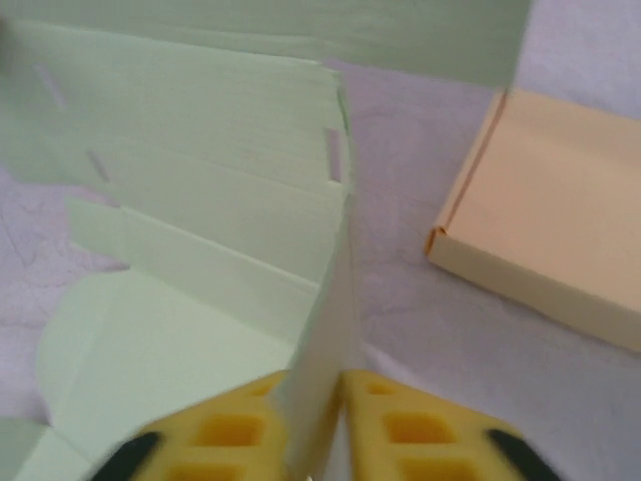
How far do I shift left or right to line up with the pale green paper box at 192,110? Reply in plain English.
Probably 4.6 cm left.
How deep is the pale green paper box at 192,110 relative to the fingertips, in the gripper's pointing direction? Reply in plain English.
The pale green paper box at 192,110 is 8.0 cm ahead.
